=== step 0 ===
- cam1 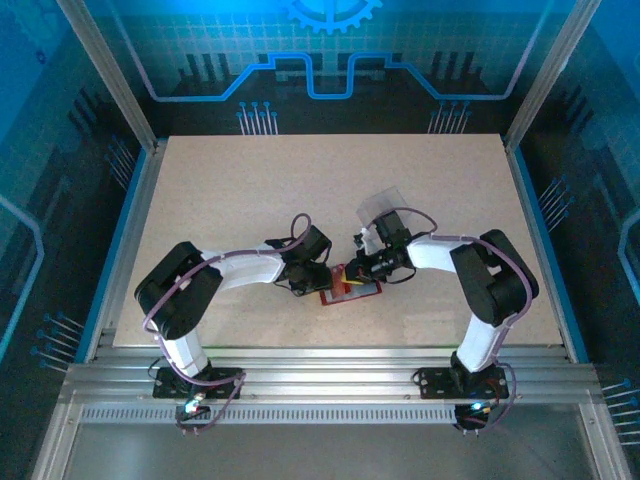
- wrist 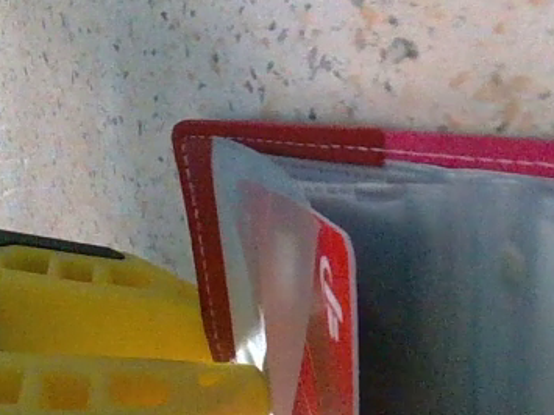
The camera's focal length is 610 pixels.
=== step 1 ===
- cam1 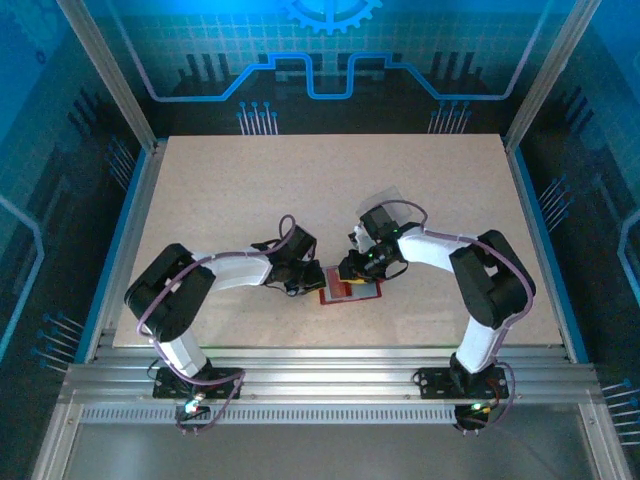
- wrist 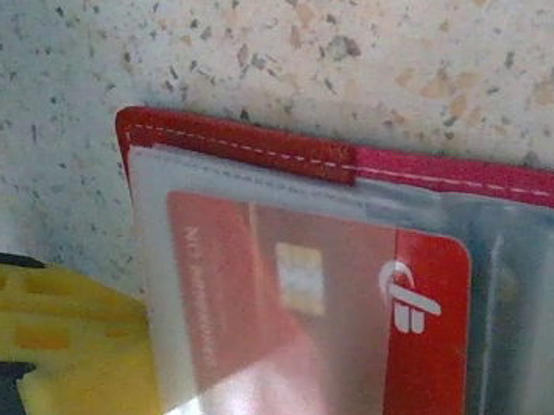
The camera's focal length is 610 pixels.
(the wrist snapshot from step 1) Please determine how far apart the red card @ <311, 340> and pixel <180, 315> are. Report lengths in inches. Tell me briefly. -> Straight-line distance, the red card @ <311, 340> to pixel <180, 315>: 1.3 inches.
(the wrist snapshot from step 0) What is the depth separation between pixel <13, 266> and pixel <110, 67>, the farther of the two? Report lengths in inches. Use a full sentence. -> Pixel <110, 67> sits deeper in the scene than pixel <13, 266>, by 1.4 inches.
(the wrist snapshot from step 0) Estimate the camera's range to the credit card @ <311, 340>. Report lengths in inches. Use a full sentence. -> The range from the camera to the credit card @ <311, 340> is 3.9 inches.
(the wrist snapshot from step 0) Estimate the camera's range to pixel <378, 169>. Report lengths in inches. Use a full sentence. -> Looking through the camera, pixel <378, 169> is about 3.8 inches away.
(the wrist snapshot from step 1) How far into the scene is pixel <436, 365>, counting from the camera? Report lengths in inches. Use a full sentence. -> The estimated depth of pixel <436, 365> from the camera is 3.3 inches.
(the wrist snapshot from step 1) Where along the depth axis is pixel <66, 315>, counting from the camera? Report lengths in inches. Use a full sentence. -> The scene depth at pixel <66, 315> is 5.2 inches.
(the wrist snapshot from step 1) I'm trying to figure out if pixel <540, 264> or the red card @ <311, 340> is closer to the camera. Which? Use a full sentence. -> Out of pixel <540, 264> and the red card @ <311, 340>, closest to the camera is pixel <540, 264>.
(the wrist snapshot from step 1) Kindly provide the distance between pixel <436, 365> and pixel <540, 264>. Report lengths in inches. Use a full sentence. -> A straight line from pixel <436, 365> to pixel <540, 264> would be 0.8 inches long.
